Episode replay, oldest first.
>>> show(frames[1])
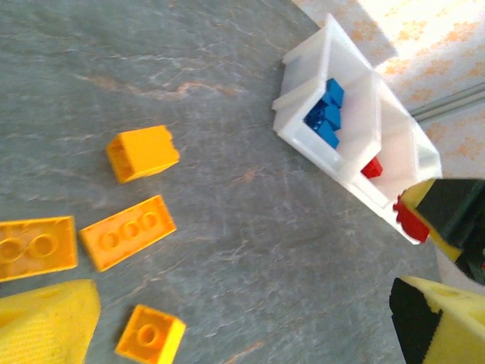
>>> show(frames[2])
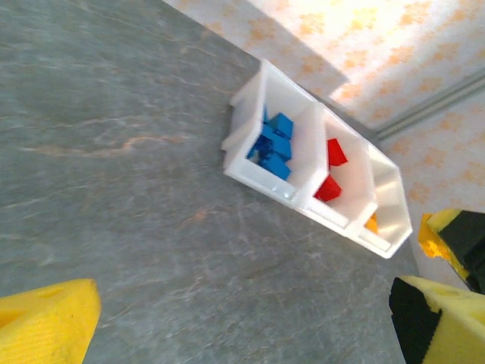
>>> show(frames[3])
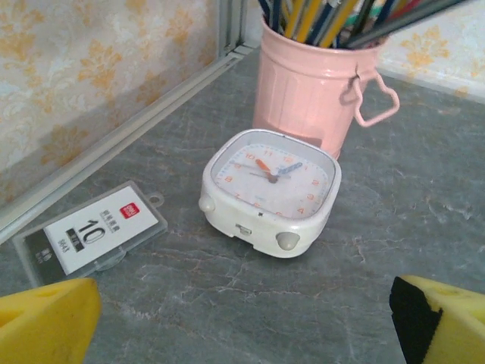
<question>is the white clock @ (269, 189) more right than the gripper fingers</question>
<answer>Yep.</answer>
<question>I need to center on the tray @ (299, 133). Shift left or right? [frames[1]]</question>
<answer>The answer is right.</answer>
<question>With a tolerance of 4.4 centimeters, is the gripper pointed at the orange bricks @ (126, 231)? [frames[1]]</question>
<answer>Nope.</answer>
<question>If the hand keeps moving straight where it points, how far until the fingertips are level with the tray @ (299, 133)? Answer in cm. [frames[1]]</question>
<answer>26.8 centimeters along the approach axis.</answer>
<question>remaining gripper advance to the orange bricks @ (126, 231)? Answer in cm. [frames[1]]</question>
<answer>About 11.1 centimeters along the axis.</answer>
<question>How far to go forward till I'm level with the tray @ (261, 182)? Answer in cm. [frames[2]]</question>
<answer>Around 27.9 centimeters forward.</answer>
